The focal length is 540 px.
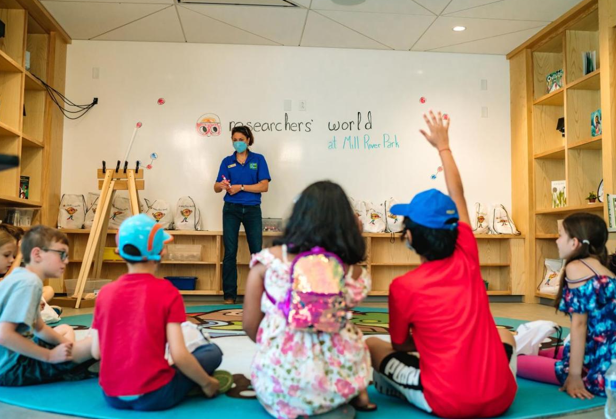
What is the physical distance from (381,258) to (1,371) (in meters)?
4.04

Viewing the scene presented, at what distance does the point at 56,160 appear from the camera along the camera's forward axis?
5239 millimetres

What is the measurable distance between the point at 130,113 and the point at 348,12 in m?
2.38

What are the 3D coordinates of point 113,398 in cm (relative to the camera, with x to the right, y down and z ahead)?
(-62, 60, 172)

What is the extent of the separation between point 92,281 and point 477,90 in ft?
14.1

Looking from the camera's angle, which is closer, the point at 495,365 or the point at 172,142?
the point at 495,365

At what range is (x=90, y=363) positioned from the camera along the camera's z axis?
2.14 metres

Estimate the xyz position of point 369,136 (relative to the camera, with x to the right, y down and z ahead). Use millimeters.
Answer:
(639, -761, 5688)

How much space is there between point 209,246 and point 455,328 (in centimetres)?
409

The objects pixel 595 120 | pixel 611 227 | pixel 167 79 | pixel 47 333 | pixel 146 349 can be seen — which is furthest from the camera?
pixel 167 79

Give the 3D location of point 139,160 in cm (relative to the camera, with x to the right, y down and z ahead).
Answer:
(-169, -49, 544)

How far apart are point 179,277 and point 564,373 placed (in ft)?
12.6

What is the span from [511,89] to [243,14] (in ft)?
9.73

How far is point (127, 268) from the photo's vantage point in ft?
17.3

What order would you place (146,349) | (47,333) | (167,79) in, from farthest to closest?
(167,79) > (47,333) > (146,349)

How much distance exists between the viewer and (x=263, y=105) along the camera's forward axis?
559 cm

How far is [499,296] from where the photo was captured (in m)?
5.56

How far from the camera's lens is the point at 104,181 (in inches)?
187

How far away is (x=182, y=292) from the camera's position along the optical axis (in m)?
5.11

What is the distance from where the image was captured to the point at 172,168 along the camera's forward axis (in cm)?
547

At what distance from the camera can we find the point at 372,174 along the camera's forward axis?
5.66 m

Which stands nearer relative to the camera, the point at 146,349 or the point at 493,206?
the point at 146,349

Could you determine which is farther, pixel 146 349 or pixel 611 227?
pixel 611 227
